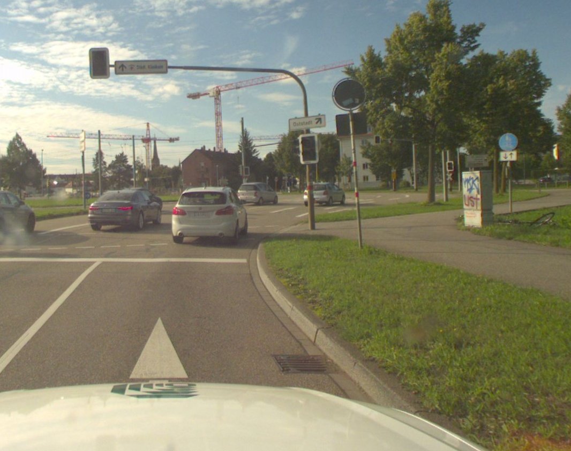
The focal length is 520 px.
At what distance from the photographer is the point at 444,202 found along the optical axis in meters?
29.0

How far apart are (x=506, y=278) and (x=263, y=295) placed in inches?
126

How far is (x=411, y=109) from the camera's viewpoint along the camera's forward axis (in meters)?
31.1

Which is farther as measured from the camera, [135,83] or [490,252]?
[135,83]

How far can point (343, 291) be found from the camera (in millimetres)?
6899

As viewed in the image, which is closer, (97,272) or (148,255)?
(97,272)

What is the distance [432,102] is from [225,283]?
19.2m

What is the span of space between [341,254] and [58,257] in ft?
19.3

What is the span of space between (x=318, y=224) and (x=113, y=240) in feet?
26.3

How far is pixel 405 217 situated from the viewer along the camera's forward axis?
21755 millimetres

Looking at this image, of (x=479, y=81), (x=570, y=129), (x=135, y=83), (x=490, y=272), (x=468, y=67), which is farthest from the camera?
(x=570, y=129)

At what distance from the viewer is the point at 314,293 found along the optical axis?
6928 millimetres

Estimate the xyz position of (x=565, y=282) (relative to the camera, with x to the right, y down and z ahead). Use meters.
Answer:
(3.36, 0.67, 7.85)

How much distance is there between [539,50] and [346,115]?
94.2 feet

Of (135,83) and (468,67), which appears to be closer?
(135,83)

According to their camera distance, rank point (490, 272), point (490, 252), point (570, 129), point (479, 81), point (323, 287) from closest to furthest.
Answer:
point (323, 287)
point (490, 272)
point (490, 252)
point (479, 81)
point (570, 129)

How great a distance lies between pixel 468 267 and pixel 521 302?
2685 millimetres

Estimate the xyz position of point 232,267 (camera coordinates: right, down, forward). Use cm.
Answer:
(-109, 79, 1013)

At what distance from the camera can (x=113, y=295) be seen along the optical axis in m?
7.26

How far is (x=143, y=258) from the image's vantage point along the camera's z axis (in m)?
11.0

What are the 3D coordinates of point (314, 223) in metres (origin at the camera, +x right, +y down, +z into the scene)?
(0.84, -0.09, 20.31)

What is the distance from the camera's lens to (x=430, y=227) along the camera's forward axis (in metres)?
16.7

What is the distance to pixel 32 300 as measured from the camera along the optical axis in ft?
21.7
